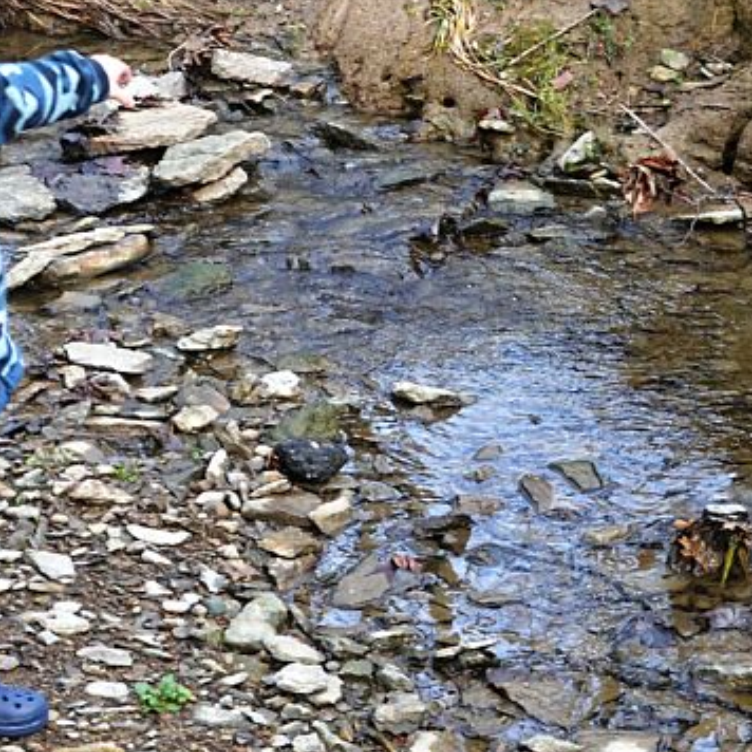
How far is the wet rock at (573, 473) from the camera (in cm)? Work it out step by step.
Opposite edges: (563, 459), (600, 489)
Real size ≈ 15.2 cm
Size in the image = √((600 - 563)² + (489 - 459)²) = 48 px
Focal length ≈ 1670 px
Depth = focal length · real size / size in the image = 1670 · 15.2 / 48 = 528.8 cm
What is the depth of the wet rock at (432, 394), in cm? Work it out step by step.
Opposite edges: (389, 392), (465, 404)
Real size ≈ 26.2 cm
Size in the image = √((465 - 389)² + (404 - 392)²) = 77 px
Depth = focal length · real size / size in the image = 1670 · 26.2 / 77 = 568.2 cm
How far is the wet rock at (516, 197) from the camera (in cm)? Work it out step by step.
Opposite edges: (486, 198), (555, 198)
Real size ≈ 29.3 cm
Size in the image = 555 - 486 = 69 px
Depth = focal length · real size / size in the image = 1670 · 29.3 / 69 = 709.1 cm
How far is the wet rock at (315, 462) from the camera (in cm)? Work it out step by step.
Opposite edges: (272, 452), (348, 460)
Real size ≈ 24.1 cm
Size in the image = √((348 - 272)² + (460 - 452)²) = 76 px
Depth = focal length · real size / size in the image = 1670 · 24.1 / 76 = 529.6 cm
